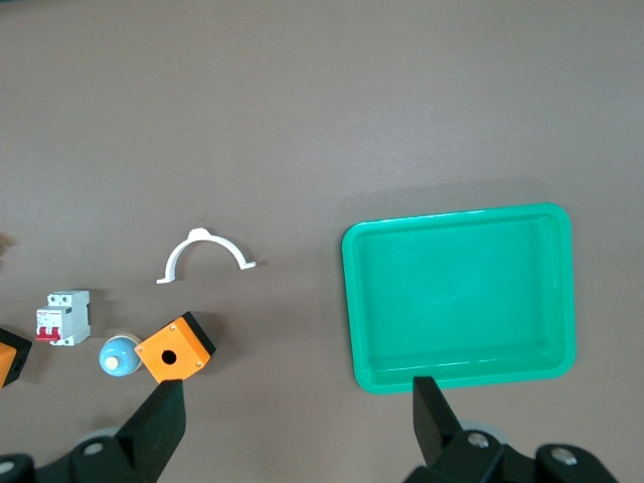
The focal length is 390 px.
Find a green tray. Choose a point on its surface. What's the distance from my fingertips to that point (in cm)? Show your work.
Where the fingertips would meet: pixel (298, 384), depth: about 16.4 cm
Green tray: pixel (459, 297), depth: about 60.0 cm
Forward = object depth - fingertip depth = 60.0 - 16.4 = 43.6 cm
Right of the fingertips: about 21.9 cm
Down from the fingertips: about 2.4 cm
Distance = sqrt(forward^2 + right^2 + down^2) = sqrt(43.6^2 + 21.9^2 + 2.4^2) = 48.9 cm
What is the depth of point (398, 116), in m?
0.574
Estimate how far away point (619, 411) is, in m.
0.614
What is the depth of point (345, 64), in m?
0.567
